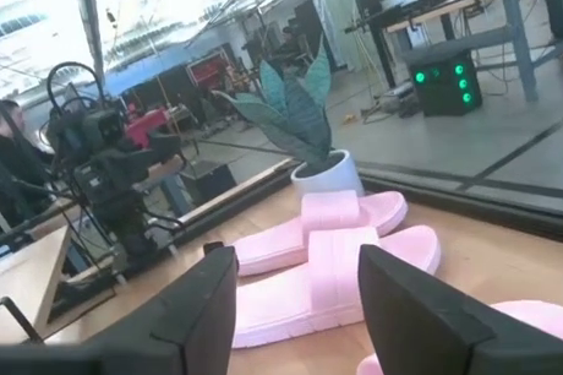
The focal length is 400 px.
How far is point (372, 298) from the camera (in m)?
0.095
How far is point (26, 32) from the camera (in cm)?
387.7
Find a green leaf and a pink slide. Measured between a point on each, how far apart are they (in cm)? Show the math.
Green leaf: at (320, 76), depth ≈ 56.6 cm
Pink slide: at (300, 303), depth ≈ 38.8 cm
Offset across the image ≈ 28.0 cm
Depth offset = 56.6 - 38.8 = 17.8 cm
Distance = sqrt(offset across the image^2 + depth offset^2) = sqrt(28.0^2 + 17.8^2) = 33.2 cm
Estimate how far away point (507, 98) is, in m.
3.448
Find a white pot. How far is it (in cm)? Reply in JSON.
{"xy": [335, 180], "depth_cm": 56.2}
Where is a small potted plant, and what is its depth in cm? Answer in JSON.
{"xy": [289, 114], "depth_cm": 54.4}
